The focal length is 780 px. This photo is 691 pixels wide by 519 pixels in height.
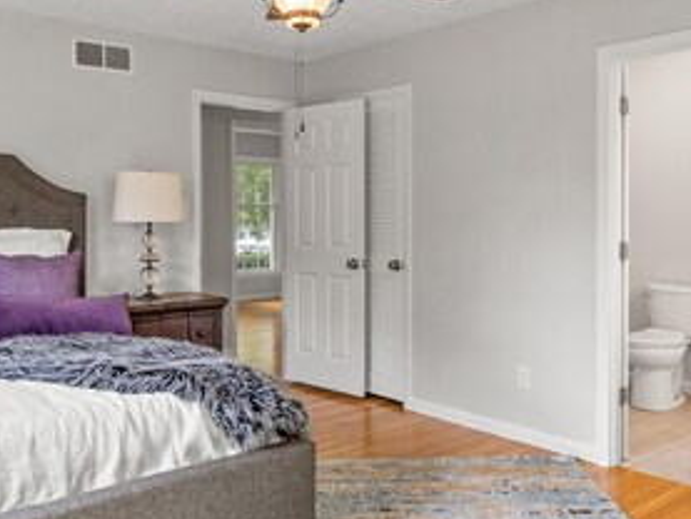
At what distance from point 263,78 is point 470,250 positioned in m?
2.00

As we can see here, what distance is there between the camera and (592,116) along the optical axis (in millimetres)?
3968

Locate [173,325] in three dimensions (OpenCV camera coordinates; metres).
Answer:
(-0.98, 0.37, 4.46)

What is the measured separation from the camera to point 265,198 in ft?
35.6

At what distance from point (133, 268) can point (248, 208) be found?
592 centimetres

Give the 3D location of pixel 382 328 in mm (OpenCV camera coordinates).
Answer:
(245, 449, 5222)

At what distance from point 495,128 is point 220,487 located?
9.01 ft

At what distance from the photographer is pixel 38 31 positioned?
14.4 feet

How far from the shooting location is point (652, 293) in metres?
5.46

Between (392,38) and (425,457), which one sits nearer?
(425,457)

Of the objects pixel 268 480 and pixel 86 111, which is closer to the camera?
pixel 268 480

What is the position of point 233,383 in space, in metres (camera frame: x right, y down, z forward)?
(-0.38, 0.41, 2.64)

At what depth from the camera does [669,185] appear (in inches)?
217

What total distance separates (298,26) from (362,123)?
2594mm

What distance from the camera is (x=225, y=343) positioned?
542 cm

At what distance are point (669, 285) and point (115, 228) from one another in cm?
372

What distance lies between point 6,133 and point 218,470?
2698mm

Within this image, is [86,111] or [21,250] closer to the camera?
[21,250]

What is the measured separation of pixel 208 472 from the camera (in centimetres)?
247

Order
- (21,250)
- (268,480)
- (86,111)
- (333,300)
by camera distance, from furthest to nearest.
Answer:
(333,300) > (86,111) > (21,250) > (268,480)

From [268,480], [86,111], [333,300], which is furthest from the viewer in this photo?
[333,300]

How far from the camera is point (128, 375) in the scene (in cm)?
252

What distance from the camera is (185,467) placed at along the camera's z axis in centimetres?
245
